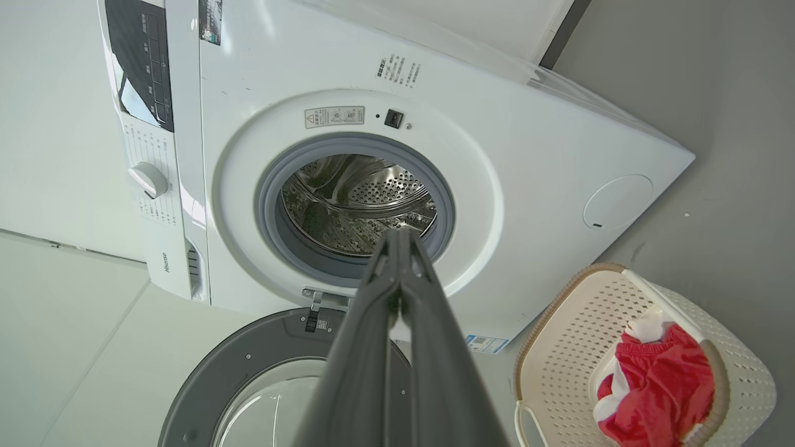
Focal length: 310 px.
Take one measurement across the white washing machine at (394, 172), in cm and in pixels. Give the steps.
Actual size ≈ 81.5 cm
Opposite edges: (120, 128), (640, 212)
Apparent size = √((640 - 120)² + (212 - 128)²) = 527 px
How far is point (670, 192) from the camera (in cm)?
50.0
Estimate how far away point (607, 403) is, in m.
0.440
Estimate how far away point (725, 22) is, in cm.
45.8
